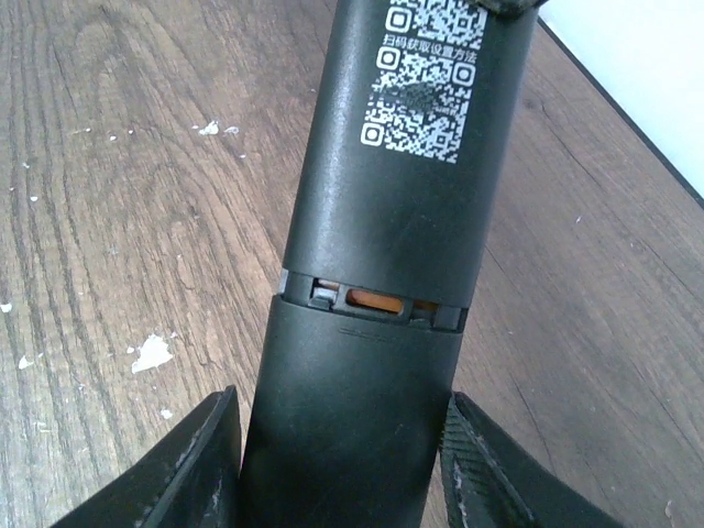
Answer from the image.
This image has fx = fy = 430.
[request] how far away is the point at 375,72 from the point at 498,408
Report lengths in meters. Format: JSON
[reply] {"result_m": 0.220}
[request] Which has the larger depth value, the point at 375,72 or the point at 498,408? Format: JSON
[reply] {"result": "point at 498,408"}
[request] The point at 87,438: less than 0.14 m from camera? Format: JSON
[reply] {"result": false}
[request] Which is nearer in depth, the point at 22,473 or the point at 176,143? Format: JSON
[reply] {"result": "point at 22,473"}
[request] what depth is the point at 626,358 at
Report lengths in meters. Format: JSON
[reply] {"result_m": 0.281}
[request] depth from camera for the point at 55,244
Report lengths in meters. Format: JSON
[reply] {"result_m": 0.240}
